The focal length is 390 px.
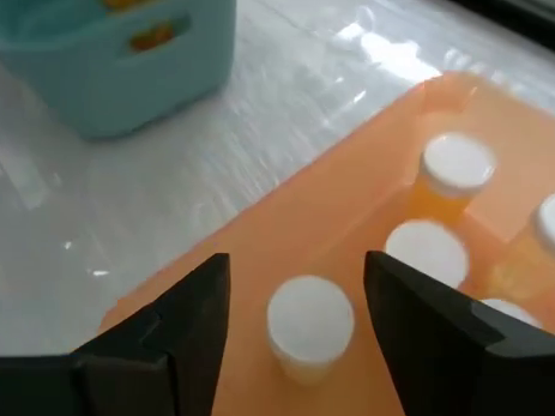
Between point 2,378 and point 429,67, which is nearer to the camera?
point 2,378

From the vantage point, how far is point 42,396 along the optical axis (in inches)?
1.38

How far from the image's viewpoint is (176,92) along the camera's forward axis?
0.23 metres

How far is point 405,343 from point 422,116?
0.13 meters

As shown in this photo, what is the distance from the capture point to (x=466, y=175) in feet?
0.48

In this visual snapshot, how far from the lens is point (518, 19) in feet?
0.96

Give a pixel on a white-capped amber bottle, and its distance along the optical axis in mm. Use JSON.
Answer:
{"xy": [308, 324], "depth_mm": 116}

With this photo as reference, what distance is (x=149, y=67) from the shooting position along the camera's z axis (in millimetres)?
206

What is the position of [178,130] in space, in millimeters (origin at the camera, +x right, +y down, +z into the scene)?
(-66, -51, 254)

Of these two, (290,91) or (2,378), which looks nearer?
(2,378)

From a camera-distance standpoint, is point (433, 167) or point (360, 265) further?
point (360, 265)

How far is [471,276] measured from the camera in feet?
0.61

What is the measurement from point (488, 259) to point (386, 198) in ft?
0.19

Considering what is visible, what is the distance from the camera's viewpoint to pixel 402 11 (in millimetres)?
316

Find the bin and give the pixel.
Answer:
(284, 239)

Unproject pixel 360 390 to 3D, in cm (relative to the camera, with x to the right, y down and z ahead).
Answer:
(3.4, 7.6, 16.3)

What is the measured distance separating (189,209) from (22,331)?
0.334 feet

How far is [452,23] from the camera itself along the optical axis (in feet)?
1.00

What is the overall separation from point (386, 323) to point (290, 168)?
0.15m
